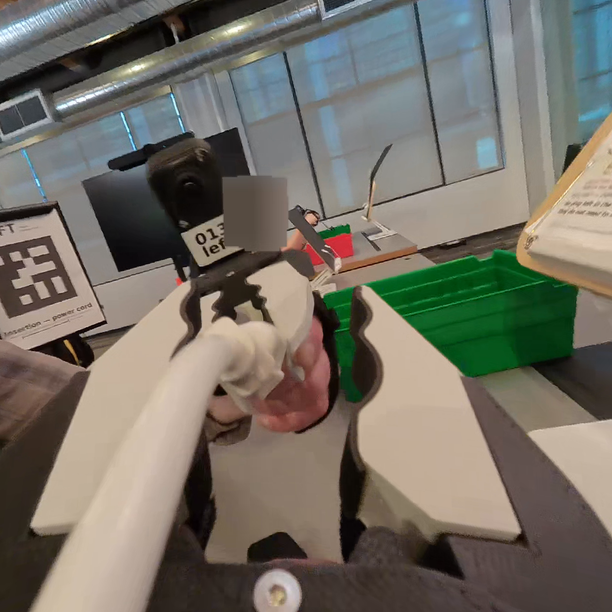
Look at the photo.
**Compute the depth of the green bin @ x=466, y=314 in camera coordinates. [feet] Just the number.**
1.5

**Roughly how far is the plug @ x=253, y=355 from point x=162, y=137 in the actual scene, in feet? Just the number.**
17.8

**How far away from the viewer does the plug @ x=253, y=355 sit, in feet? Just the number.**
0.4

**Say which is more distant from the camera: point x=505, y=81 or point x=553, y=232.**
point x=505, y=81

**Give the depth of point x=304, y=239 relative to the camera. [feet] Just the number.**
5.5

